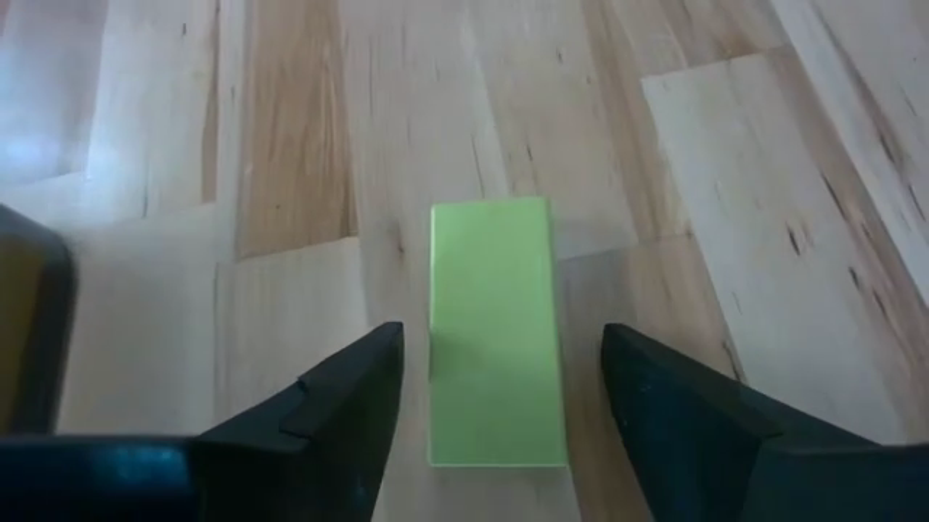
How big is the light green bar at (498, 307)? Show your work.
Actual span ~ 5.9 cm
Opposite edges: (498, 199), (498, 466)
Apparent span = 466 - 199 = 267 px
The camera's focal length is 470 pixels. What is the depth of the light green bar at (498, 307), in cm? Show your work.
Depth = focal length * actual span / apparent span = 470 * 5.9 / 267 = 10.4 cm
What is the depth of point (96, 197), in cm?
14.8
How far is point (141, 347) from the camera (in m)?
0.129
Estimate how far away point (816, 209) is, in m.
0.114
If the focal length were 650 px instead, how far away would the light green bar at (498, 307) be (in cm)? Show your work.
Depth = focal length * actual span / apparent span = 650 * 5.9 / 267 = 14.4 cm
